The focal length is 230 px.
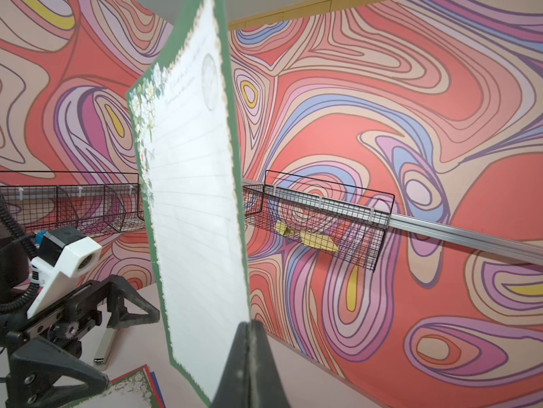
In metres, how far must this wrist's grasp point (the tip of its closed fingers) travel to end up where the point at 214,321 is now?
0.045

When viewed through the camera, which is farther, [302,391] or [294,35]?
[294,35]

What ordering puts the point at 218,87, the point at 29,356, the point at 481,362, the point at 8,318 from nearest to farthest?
the point at 218,87
the point at 29,356
the point at 8,318
the point at 481,362

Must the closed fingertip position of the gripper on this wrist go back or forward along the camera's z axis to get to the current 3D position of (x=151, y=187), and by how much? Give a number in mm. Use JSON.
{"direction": "forward", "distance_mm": 80}

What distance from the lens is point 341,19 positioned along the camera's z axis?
2.083ft

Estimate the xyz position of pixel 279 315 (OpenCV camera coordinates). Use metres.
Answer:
(0.025, 0.362, 0.799)

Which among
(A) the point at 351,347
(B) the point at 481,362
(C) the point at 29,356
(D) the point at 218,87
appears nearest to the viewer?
(D) the point at 218,87

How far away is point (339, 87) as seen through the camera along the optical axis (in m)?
0.652

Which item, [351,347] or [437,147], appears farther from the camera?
[351,347]

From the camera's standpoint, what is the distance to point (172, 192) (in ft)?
0.478

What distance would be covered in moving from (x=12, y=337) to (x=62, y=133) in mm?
584

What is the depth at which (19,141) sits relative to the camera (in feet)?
1.719

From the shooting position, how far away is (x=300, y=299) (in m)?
0.763

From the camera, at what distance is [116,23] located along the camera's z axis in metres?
0.654

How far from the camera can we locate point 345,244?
0.675 metres

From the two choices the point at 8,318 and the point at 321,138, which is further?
the point at 321,138

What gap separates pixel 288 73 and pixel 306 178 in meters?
0.309

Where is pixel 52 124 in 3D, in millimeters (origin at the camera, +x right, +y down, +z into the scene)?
(-593, -200, 572)

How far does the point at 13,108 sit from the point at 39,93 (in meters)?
0.067

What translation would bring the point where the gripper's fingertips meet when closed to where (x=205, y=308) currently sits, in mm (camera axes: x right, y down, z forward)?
(-34, 9, 42)

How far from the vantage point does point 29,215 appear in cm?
55.2

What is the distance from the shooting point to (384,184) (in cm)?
61.8

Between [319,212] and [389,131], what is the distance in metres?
0.269

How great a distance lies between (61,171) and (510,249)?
1.098 m

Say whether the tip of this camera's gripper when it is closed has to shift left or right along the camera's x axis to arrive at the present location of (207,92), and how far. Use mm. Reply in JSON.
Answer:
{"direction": "left", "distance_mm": 20}

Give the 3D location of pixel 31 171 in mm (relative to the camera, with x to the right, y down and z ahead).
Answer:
(-634, -80, 552)

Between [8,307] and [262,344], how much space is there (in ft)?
1.096
